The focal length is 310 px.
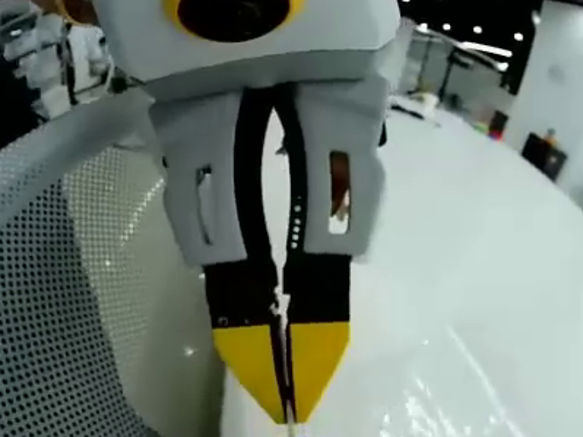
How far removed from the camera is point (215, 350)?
0.610 ft

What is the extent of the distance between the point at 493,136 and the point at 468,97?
3.563 metres

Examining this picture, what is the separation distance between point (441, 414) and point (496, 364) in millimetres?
85

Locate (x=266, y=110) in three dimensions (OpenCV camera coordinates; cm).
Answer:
(-0.9, -4.3, 11.6)

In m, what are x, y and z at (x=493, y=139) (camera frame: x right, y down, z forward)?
(0.968, -0.446, 1.256)

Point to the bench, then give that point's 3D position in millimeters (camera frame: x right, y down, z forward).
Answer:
(520, 282), at (297, 64, 313)

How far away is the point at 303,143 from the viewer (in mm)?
99

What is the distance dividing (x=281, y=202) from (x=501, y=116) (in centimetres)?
326.8

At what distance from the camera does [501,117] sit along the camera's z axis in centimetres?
253.6

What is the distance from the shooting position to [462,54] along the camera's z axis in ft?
13.360

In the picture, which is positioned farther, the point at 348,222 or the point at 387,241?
the point at 387,241

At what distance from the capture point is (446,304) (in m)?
0.257

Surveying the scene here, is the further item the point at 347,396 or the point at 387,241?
the point at 387,241

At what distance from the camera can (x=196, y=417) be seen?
145 mm

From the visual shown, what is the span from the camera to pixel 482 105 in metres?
3.765

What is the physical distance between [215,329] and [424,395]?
0.541 feet

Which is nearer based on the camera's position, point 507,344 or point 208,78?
point 208,78

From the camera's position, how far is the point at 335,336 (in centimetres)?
9.8
